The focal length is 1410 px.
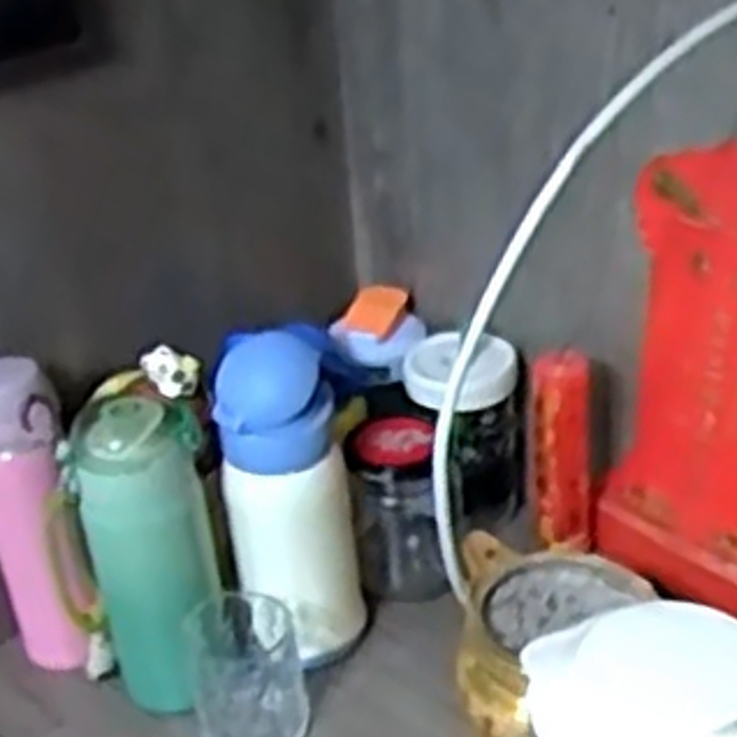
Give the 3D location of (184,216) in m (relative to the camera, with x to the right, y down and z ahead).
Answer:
(-0.128, -0.103, 1.011)

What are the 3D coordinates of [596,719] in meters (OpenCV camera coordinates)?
(0.091, 0.140, 0.550)

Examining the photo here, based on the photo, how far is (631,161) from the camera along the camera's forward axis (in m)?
0.904

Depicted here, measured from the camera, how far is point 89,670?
940mm

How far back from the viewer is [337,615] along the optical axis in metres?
0.937

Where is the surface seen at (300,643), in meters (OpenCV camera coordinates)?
(-0.045, 0.181, 0.917)

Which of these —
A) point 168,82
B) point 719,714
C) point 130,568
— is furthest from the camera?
point 168,82

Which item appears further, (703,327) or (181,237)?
(181,237)

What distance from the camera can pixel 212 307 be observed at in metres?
1.052

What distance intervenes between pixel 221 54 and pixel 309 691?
43.0 cm

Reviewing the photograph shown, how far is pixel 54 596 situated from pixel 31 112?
306mm

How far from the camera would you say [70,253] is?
94.2 cm

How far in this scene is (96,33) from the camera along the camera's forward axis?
2.970 ft

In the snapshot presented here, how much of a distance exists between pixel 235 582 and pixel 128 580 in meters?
0.071

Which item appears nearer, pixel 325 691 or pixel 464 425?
pixel 325 691

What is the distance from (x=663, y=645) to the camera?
0.551m

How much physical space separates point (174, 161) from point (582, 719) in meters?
0.561

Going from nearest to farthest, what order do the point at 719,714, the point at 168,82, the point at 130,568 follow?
the point at 719,714 → the point at 130,568 → the point at 168,82

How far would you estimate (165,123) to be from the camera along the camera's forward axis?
974 millimetres

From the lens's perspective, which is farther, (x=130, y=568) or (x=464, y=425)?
(x=464, y=425)

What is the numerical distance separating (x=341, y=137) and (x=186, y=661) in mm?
411

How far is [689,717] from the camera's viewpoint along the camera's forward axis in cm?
53.4

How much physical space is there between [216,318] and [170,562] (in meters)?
0.254
